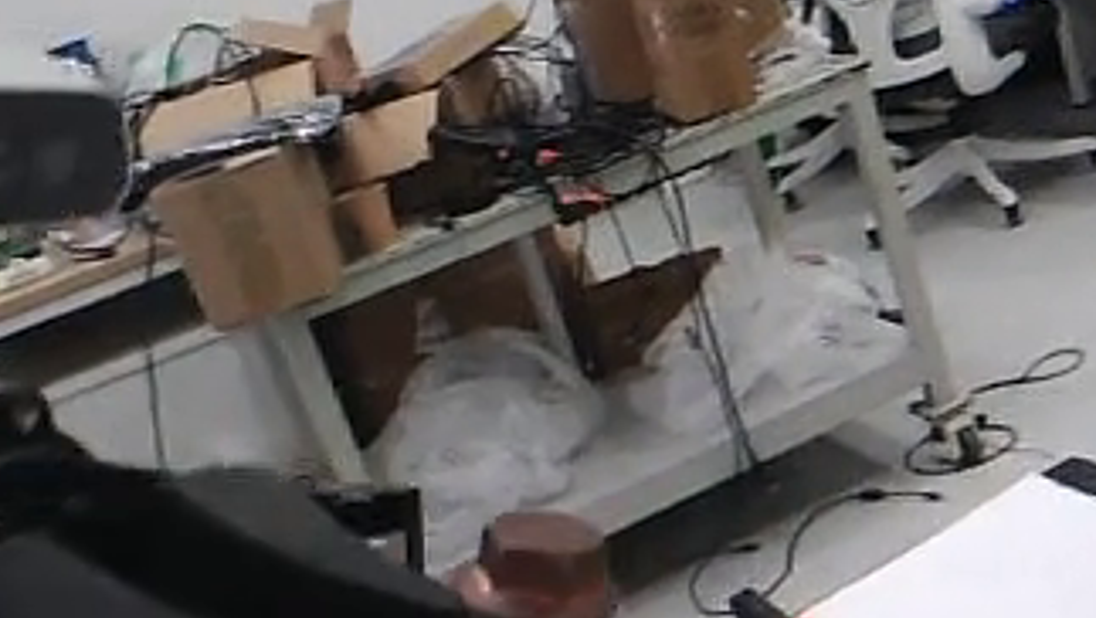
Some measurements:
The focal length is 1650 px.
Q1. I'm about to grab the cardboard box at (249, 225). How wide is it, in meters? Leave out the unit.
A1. 0.21

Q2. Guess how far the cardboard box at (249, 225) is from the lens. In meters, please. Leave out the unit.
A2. 2.20

